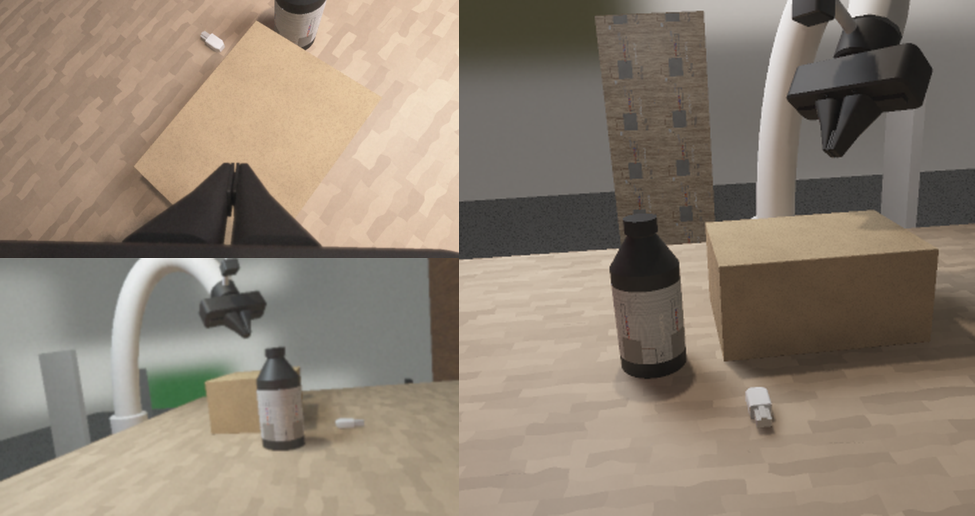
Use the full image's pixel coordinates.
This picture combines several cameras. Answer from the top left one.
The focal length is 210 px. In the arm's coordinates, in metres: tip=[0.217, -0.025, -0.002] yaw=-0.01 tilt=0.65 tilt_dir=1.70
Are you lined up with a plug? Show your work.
Plug: pixel (212, 41)
Where the gripper would land if it went straight down: (251, 172)
Error right in the picture ≈ -0.072 m
Error up in the picture ≈ 0.198 m
Picture right, in the arm's axes = (cos(yaw), sin(yaw)) = (cos(-0.01), sin(-0.01)) = (1.000, -0.010)
Picture up, in the arm's axes = (-sin(yaw), cos(yaw)) = (0.010, 1.000)
Move = error right · picture right + error up · picture up = -0.072 · (1.000, -0.010) + 0.198 · (0.010, 1.000) = (-0.070, 0.199) m
Goal = tip + move = (0.217, -0.025) + (-0.070, 0.199) = (0.147, 0.174) m
Length of the move = √((-0.070)² + 0.199²) = 0.211 m
Lined up (within 0.02 m)? 0.211 ≥ 0.02, so no
